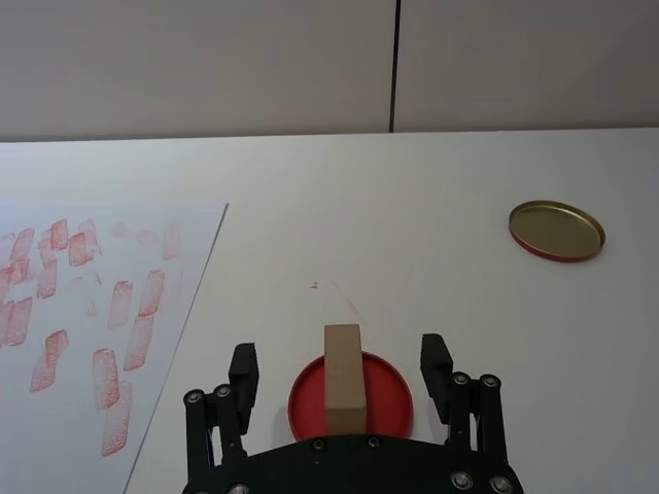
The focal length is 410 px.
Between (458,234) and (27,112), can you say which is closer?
(458,234)

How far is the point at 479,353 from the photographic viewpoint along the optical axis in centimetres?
24.2

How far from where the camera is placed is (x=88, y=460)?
0.208m

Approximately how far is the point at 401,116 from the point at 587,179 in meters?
0.176

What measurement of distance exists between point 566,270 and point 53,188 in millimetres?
431

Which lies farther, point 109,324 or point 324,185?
point 324,185

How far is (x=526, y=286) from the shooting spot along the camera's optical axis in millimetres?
274

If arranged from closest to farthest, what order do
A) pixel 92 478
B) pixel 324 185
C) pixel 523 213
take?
pixel 92 478, pixel 523 213, pixel 324 185

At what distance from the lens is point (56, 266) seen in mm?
301

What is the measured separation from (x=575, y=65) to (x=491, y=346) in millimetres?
279

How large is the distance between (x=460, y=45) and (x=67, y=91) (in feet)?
1.242

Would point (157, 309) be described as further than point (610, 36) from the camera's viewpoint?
No

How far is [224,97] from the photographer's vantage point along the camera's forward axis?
0.396 meters

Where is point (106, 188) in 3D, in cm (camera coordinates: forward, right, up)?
(36.3, -20.2, 5.3)

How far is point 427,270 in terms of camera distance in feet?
0.942

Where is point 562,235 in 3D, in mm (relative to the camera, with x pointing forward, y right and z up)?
(301, 173, 9)

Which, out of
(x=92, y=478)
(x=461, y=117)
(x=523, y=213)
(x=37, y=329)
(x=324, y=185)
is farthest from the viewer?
(x=461, y=117)

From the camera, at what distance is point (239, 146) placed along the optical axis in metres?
0.402

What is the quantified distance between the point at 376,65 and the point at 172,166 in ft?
0.696

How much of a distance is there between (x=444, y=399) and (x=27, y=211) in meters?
0.370

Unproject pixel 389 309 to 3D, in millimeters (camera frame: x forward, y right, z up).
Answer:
(267, 39, -41)

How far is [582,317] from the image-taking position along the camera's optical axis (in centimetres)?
25.5

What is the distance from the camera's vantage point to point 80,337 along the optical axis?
0.260 metres
